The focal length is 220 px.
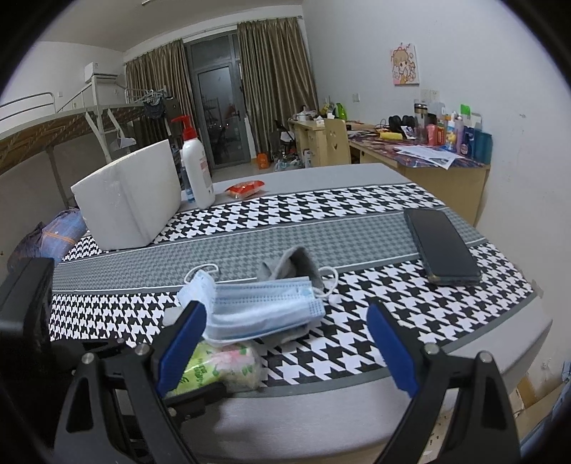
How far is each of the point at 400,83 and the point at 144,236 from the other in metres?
1.667

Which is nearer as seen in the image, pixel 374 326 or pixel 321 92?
pixel 374 326

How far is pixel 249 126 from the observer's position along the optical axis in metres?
3.412

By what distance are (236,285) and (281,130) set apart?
3.295 metres

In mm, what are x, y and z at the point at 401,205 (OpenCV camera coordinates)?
(205, -68, 347)

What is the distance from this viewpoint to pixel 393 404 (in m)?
0.111

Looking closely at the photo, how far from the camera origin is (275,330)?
148mm

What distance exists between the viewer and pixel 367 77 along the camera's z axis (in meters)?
1.439

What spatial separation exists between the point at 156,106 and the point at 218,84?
4.514 ft

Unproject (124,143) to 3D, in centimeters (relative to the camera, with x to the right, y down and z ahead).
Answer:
(-155.9, -96.3, 151.8)

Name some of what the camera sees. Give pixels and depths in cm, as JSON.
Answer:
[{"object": "mask", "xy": [264, 307], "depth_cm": 15.0}, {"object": "houndstooth table cover", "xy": [357, 211], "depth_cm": 34.3}, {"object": "dark phone", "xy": [443, 246], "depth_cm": 22.3}, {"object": "grey cloth", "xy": [296, 264], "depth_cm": 19.6}, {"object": "red packet", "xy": [246, 187], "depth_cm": 42.8}, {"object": "tissue pack", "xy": [218, 368], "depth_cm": 12.9}]

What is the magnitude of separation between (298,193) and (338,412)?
1.257 feet

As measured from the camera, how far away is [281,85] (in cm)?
296.5

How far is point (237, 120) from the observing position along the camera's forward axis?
11.112 feet

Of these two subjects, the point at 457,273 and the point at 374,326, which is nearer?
the point at 374,326

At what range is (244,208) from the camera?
400 millimetres

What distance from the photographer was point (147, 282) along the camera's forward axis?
0.255 m

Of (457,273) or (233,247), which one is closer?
(457,273)
